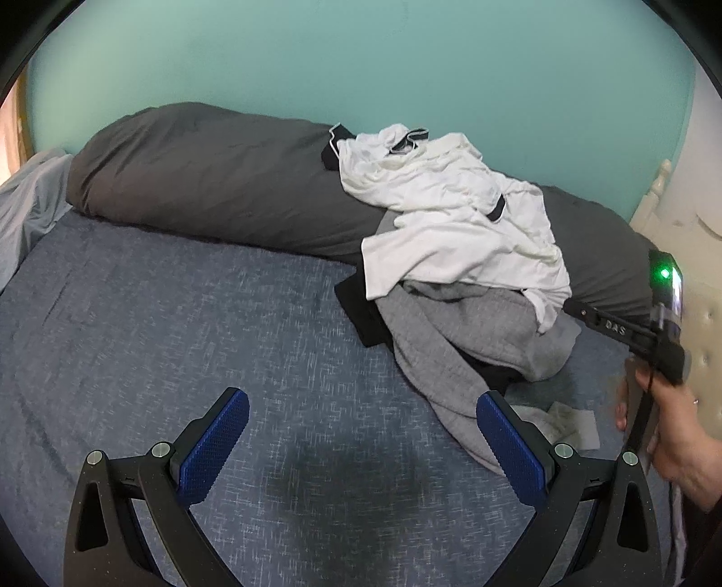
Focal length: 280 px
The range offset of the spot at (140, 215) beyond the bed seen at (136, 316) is 6.4 cm.
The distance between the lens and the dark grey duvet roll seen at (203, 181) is 36.5 cm.
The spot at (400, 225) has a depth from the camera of 38.8 cm.
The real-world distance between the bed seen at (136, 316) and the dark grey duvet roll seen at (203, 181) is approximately 23.6 cm.
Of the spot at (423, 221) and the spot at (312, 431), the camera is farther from the spot at (423, 221).
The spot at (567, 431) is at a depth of 31.9 cm.
